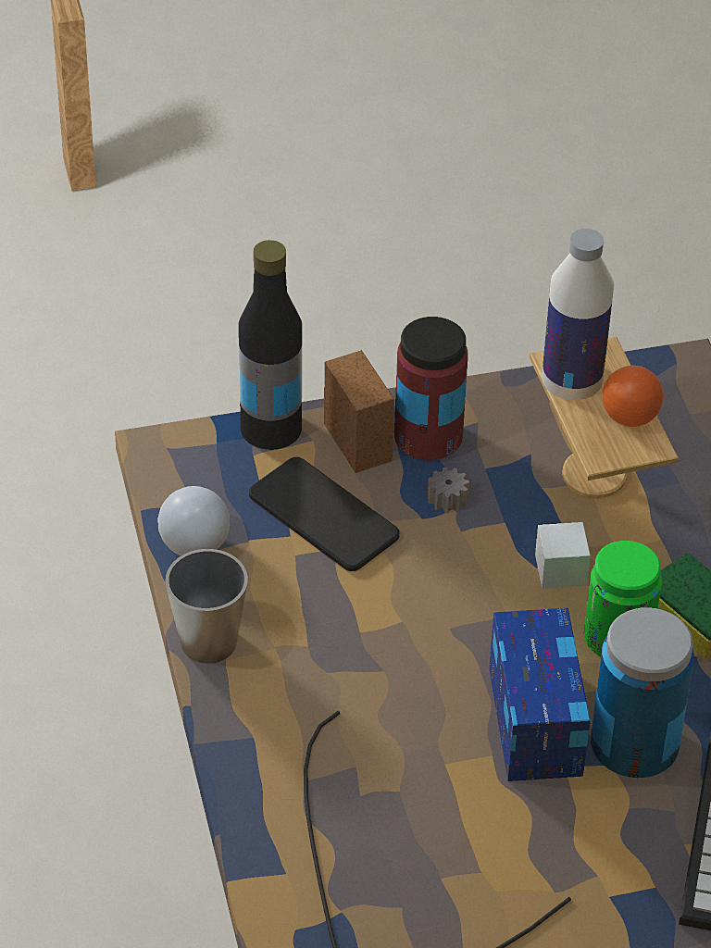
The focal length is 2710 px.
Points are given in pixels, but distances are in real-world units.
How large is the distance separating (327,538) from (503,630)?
0.791ft

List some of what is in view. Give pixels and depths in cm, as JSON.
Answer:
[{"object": "cube", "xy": [562, 555], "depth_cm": 247.7}, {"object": "jar", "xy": [642, 692], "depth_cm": 226.4}]

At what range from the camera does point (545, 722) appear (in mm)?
2295

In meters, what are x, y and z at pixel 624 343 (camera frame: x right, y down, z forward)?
(0.402, -0.196, 4.041)

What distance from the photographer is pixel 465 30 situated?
4558 mm

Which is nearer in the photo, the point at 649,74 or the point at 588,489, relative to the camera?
the point at 588,489

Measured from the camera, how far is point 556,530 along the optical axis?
2.498m

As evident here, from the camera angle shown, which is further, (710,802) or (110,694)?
(110,694)

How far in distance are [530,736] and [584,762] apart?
6.5cm

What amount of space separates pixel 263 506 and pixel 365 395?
0.143 m

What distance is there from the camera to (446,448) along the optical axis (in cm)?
260.1

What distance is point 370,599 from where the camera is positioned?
249.2cm

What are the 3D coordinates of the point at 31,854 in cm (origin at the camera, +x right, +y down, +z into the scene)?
(-40.5, 47.7, 338.6)

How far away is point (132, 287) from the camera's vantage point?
13.472 ft

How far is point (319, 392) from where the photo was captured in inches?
155.85

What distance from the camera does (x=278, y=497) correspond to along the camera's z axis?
8.420ft

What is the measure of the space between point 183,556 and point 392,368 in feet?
5.298

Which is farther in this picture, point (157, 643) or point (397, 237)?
point (397, 237)
